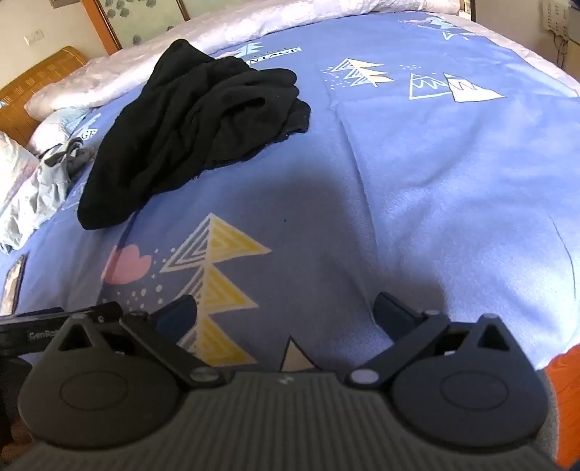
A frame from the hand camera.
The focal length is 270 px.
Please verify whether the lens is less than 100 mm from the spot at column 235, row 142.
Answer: No.
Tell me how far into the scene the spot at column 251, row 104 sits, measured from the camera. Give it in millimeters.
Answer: Approximately 222 mm.
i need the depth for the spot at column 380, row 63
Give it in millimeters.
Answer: Approximately 342 mm.
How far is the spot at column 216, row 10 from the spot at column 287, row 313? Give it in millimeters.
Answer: Approximately 1579 mm.
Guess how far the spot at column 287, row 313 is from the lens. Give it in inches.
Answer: Approximately 5.9 in.
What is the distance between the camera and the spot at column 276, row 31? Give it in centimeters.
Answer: Approximately 64.3 cm.
